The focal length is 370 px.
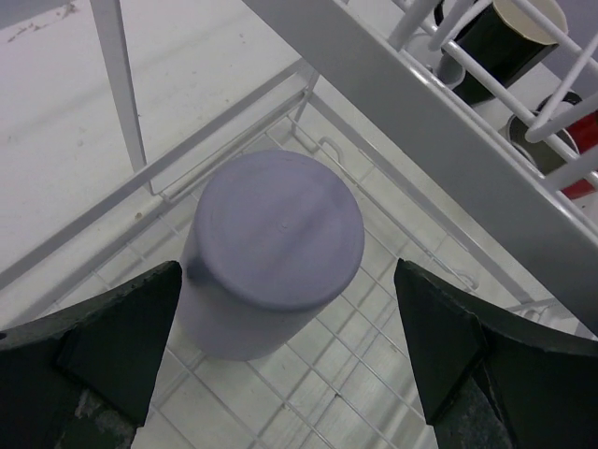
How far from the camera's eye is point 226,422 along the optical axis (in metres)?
0.252

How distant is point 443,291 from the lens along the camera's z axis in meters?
0.109

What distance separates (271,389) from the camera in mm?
264

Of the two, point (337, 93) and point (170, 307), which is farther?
point (337, 93)

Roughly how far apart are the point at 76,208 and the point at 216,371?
0.535 feet

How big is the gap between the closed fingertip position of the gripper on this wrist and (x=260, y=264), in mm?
33

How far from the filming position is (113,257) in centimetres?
27.1

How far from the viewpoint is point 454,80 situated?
0.376 meters

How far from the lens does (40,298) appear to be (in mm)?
224

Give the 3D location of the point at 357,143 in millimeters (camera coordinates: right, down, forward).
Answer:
(46, -73, 317)

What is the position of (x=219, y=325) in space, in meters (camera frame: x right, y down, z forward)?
(-0.036, 0.041, 0.154)

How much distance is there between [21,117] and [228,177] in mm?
270

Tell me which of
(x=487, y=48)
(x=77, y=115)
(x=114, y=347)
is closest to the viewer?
(x=114, y=347)

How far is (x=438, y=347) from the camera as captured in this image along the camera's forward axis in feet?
0.351

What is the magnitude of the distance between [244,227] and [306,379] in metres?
0.193

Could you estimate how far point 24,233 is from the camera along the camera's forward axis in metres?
0.261

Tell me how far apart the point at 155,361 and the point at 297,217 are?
70mm

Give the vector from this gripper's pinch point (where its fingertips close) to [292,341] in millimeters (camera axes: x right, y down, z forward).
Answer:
(-1, 64, 135)

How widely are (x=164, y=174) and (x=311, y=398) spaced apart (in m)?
0.212

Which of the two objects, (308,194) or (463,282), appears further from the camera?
(463,282)

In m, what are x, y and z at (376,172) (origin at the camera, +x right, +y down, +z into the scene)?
(0.070, -0.054, 0.358)

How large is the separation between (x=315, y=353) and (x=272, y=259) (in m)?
0.187

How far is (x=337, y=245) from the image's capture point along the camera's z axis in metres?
0.127

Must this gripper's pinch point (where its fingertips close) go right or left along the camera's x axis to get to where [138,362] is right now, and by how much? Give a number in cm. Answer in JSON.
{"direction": "left", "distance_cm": 4.3}

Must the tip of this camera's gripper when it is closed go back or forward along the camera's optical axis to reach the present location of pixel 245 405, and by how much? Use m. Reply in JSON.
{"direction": "forward", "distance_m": 0.110}

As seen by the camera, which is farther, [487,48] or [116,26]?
[487,48]

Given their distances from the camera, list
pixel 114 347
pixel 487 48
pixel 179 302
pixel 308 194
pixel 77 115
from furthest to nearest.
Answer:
pixel 487 48
pixel 77 115
pixel 179 302
pixel 308 194
pixel 114 347
